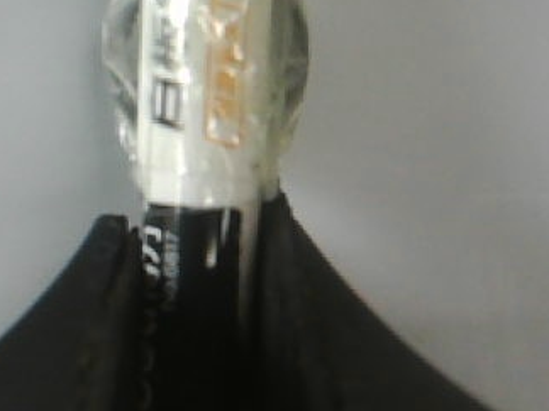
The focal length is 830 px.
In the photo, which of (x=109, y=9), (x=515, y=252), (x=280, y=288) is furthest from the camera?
(x=515, y=252)

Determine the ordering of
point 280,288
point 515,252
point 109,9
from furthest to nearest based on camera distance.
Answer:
1. point 515,252
2. point 109,9
3. point 280,288

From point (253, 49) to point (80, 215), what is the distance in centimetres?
4.6

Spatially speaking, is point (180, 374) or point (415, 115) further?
point (415, 115)

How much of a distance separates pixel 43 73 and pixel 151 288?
0.04 metres

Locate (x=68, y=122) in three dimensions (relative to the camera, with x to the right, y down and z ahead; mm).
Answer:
(-33, -13, 130)

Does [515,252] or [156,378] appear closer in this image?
[156,378]

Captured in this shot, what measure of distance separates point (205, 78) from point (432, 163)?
5.2 centimetres

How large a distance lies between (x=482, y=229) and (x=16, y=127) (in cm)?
8.0

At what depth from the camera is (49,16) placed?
0.12 metres

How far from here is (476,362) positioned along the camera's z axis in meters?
0.15

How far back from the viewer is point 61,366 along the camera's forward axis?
0.262 ft

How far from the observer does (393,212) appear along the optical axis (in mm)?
144

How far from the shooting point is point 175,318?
0.11 m

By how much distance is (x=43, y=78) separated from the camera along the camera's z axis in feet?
0.42

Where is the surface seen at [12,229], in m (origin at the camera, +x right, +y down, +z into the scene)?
(-0.042, 0.004, 0.133)

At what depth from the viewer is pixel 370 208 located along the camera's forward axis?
143 mm

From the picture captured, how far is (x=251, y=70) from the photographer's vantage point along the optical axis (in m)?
0.11

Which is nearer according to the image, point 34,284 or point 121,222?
point 121,222

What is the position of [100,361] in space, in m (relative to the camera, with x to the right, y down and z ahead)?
(-0.017, 0.015, 0.082)

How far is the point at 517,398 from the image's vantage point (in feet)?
0.52

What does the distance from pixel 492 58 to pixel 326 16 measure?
0.094 feet
